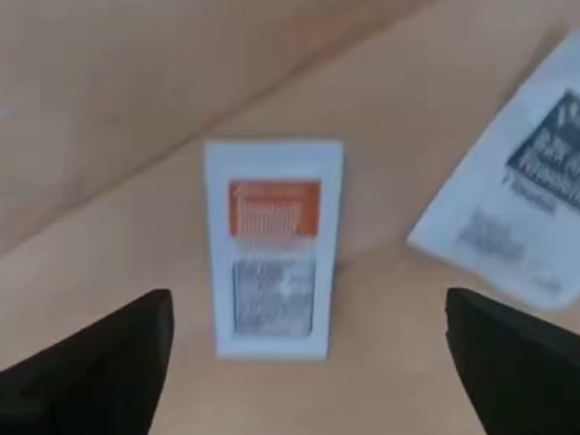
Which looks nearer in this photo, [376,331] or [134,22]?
[134,22]

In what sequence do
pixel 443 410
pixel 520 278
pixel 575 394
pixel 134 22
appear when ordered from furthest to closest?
pixel 443 410
pixel 520 278
pixel 134 22
pixel 575 394

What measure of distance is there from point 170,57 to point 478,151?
0.235 feet

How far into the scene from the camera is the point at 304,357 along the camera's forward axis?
0.13 m

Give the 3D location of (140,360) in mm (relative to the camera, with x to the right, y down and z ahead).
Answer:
(-27, 26, 83)

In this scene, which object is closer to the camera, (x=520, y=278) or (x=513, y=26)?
(x=513, y=26)

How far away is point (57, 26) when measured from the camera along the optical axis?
0.09 metres

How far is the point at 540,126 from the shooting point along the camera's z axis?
0.346 ft

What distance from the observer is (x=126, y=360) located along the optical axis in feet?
0.25

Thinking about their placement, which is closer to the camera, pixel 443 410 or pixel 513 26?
pixel 513 26

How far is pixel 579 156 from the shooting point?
109mm

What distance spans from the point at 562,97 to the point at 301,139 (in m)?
0.06

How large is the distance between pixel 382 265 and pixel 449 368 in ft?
0.14

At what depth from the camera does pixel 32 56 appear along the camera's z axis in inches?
3.75

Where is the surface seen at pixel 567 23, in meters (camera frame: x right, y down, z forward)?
(0.057, -0.040, 0.097)

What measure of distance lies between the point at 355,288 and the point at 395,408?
4.9 cm

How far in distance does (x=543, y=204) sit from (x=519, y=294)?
27 millimetres

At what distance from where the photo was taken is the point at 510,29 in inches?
3.84

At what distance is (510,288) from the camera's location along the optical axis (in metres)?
0.12

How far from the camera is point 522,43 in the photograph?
0.324ft

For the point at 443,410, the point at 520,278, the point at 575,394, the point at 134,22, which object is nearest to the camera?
the point at 575,394

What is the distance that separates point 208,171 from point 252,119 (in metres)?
0.02

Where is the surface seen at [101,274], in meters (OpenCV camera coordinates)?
(-0.050, 0.015, 0.119)
